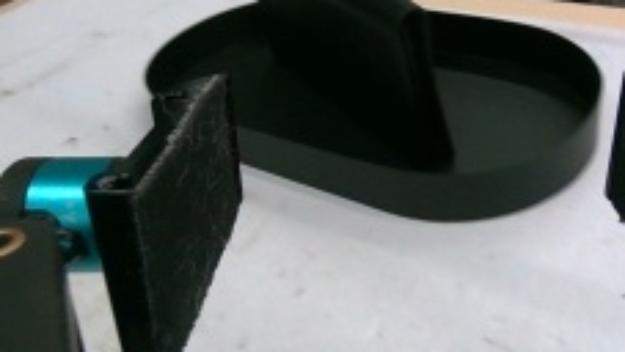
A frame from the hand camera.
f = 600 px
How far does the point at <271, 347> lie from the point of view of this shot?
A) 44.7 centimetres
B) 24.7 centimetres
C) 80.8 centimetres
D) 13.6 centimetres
B)
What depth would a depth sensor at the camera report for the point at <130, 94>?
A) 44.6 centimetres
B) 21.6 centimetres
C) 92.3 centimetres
A)
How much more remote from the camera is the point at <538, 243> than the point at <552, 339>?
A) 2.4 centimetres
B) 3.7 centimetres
B)
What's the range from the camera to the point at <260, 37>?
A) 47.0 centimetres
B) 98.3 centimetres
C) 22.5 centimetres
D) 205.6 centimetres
A)
